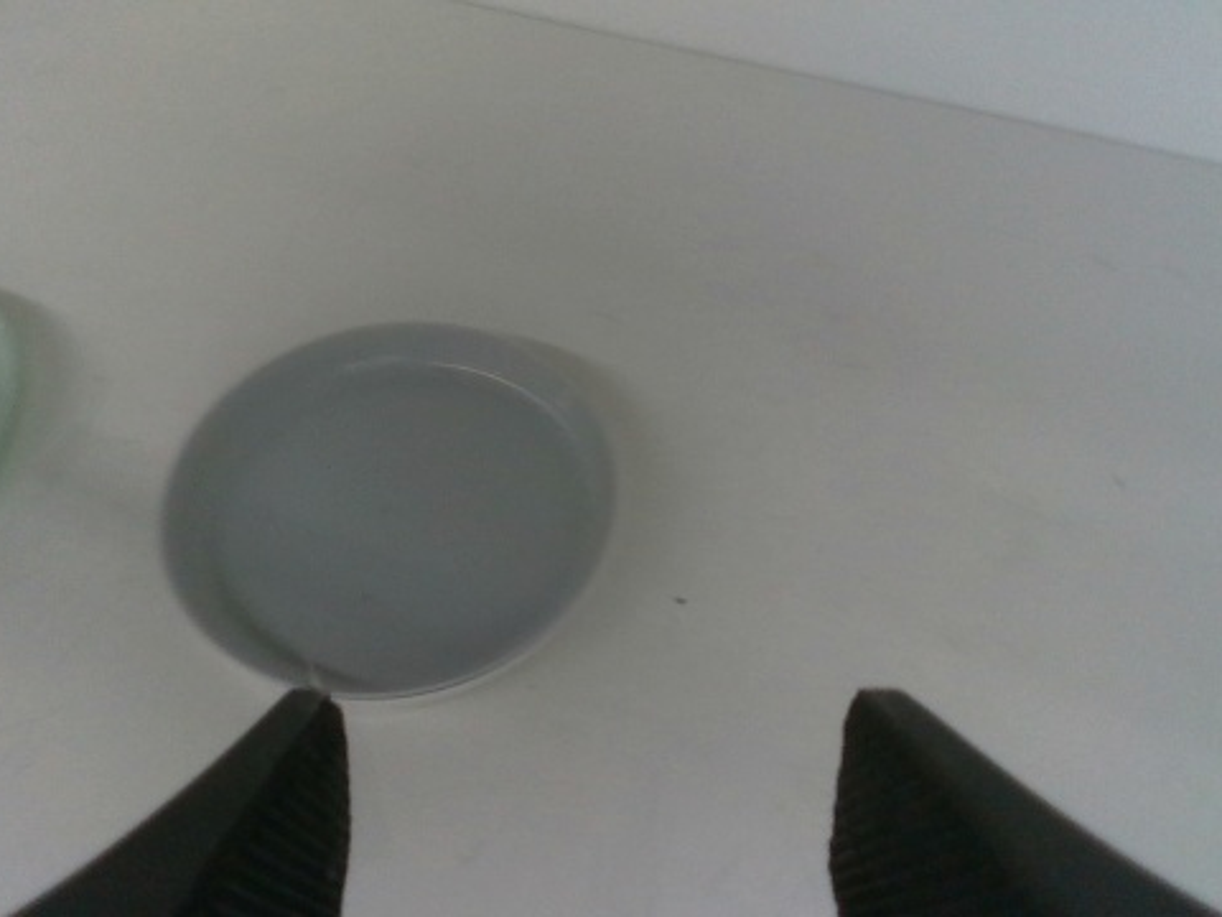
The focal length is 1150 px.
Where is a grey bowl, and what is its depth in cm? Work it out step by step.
Pixel: (390, 492)
Endpoints: (166, 510), (609, 510)
Size in the image = 609 - 166 = 443 px
True size: about 18.1 cm
Depth = focal length * true size / size in the image = 1150 * 18.1 / 443 = 47.0 cm
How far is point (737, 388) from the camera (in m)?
0.508
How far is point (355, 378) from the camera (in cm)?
52.5
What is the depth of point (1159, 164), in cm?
56.8
